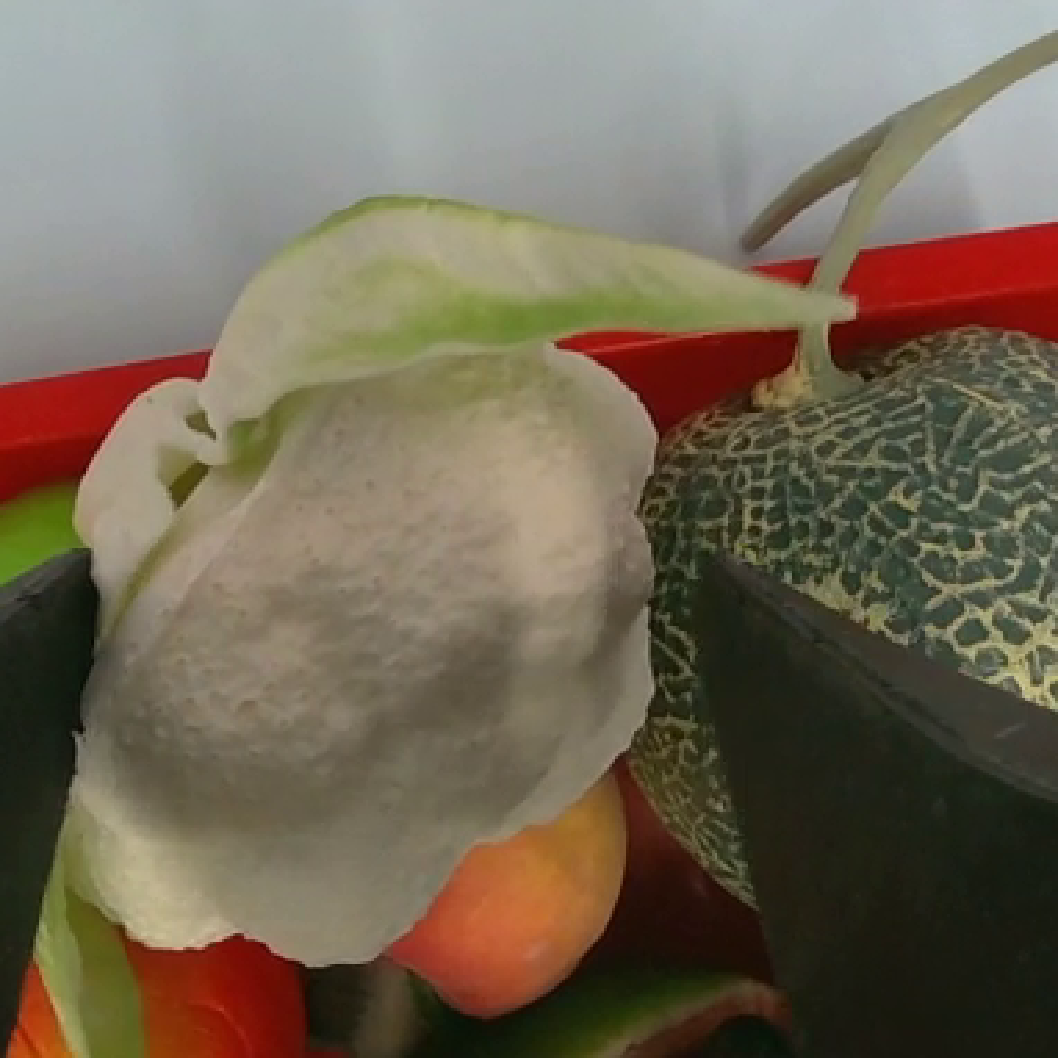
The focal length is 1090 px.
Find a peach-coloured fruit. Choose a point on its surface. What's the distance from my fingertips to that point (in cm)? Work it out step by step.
Where the fingertips would meet: at (397, 584), depth ≈ 14.9 cm
Peach-coloured fruit: at (519, 912), depth ≈ 20.6 cm
Forward = object depth - fingertip depth = 20.6 - 14.9 = 5.7 cm
Right of the fingertips ≈ 2.3 cm
Down from the fingertips ≈ 6.9 cm
Straight-line distance = √(forward² + right² + down²) = √(5.7² + 2.3² + 6.9²) = 9.2 cm
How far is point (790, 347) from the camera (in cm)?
21.6
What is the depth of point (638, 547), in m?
0.141
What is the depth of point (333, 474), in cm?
12.7
